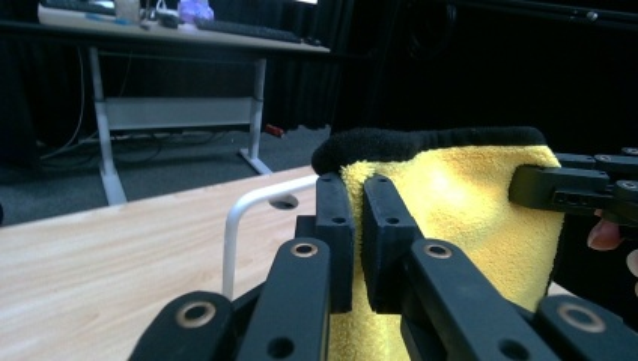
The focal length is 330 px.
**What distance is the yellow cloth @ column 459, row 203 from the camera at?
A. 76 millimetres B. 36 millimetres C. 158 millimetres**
C

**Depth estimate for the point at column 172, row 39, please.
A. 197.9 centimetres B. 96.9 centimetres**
B

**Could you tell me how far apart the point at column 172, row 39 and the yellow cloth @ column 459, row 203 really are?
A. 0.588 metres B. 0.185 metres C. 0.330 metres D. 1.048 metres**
D

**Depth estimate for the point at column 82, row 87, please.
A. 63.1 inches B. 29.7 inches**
A

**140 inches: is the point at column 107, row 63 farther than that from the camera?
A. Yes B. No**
B

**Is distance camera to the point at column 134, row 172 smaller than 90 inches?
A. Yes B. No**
A

